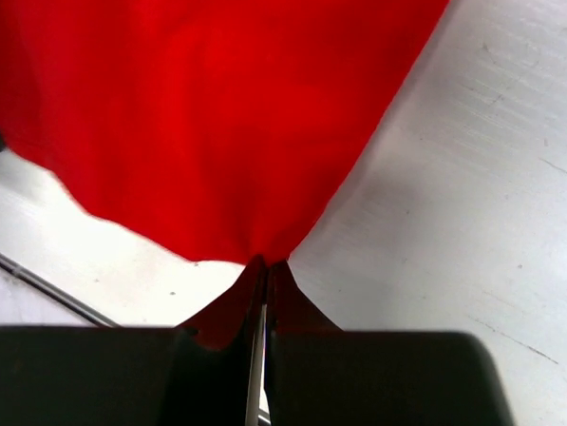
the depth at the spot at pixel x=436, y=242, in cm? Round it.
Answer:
Roughly 13 centimetres.
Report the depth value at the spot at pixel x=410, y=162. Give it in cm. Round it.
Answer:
Looks like 12 centimetres.
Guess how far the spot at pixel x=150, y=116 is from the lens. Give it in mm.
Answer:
139 millimetres from the camera.
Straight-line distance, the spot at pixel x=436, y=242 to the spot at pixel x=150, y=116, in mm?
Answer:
Looks like 114 millimetres.
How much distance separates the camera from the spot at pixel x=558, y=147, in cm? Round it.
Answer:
Depth: 10 centimetres.
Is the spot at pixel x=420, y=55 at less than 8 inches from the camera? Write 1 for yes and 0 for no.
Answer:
1
